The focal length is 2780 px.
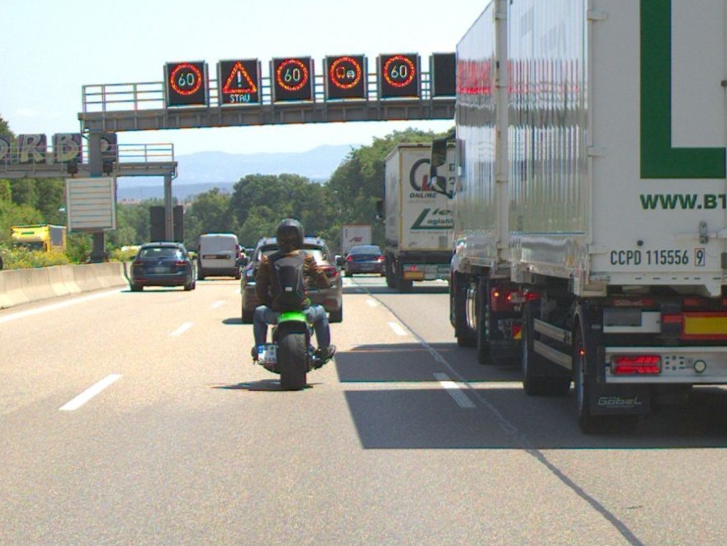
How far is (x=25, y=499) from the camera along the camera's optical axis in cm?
1588

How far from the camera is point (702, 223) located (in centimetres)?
1942

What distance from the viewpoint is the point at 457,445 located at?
2007 centimetres

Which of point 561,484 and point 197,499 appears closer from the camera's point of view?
point 197,499

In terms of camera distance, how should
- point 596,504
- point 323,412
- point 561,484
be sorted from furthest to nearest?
point 323,412
point 561,484
point 596,504

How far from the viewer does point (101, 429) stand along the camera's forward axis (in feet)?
69.6

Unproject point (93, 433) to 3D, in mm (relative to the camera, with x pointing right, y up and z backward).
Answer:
(-2053, -1211, -21072)

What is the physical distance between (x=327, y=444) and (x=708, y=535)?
20.9 feet

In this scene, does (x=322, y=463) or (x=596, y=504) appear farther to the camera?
(x=322, y=463)

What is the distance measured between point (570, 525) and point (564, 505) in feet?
3.53

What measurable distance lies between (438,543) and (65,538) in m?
1.86

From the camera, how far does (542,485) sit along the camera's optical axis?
55.3ft

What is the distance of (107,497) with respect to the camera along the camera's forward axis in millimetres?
15949

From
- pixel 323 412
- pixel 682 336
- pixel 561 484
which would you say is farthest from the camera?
pixel 323 412

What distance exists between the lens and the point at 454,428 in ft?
70.5

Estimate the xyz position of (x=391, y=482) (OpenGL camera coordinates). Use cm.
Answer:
(17, -128, -1716)

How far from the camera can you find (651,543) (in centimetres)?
1377

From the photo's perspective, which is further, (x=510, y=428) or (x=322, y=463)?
(x=510, y=428)

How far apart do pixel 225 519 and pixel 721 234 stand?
5741mm

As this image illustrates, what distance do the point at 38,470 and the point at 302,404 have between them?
23.2ft

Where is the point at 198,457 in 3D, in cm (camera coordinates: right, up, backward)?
(-111, -124, -1880)

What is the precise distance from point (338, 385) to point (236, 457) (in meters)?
8.79

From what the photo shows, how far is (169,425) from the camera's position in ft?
72.3
